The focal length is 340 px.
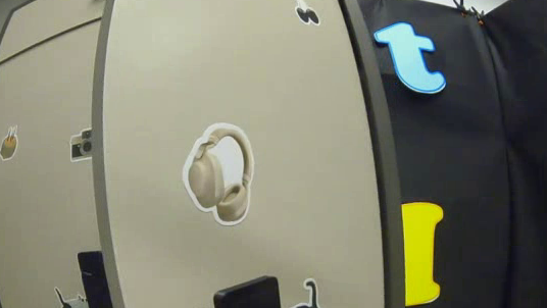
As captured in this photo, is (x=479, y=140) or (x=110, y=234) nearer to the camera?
(x=110, y=234)

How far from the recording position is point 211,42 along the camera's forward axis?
0.474ft

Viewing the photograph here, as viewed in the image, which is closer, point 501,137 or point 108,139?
point 108,139

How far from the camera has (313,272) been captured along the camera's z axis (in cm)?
13.8

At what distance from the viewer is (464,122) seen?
72.2 cm

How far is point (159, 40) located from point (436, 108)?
0.746 m

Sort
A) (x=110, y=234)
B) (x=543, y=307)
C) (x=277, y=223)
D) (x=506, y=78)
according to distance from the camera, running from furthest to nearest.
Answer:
(x=506, y=78)
(x=543, y=307)
(x=277, y=223)
(x=110, y=234)

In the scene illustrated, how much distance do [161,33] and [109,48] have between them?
0.026 m

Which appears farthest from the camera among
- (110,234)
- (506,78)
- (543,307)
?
(506,78)

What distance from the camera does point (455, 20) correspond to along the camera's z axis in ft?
2.670

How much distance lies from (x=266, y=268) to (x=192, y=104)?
0.083m

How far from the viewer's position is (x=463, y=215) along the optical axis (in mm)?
659

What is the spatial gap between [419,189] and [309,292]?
0.617 metres

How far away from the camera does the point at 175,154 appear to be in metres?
0.121

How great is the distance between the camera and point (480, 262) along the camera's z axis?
0.631 m

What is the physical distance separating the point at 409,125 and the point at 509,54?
1.775 feet

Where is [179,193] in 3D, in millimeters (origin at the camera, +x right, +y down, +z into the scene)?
(-35, 16, 118)

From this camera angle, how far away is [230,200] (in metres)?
0.130

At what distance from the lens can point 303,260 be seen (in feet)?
0.451

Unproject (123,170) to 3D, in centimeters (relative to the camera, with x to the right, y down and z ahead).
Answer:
(-5.2, 0.4, 10.6)

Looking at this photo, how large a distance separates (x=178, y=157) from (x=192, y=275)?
0.051 meters

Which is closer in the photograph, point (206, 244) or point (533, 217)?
point (206, 244)

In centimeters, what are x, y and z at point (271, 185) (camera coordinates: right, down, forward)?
(-0.1, 1.5, 14.2)
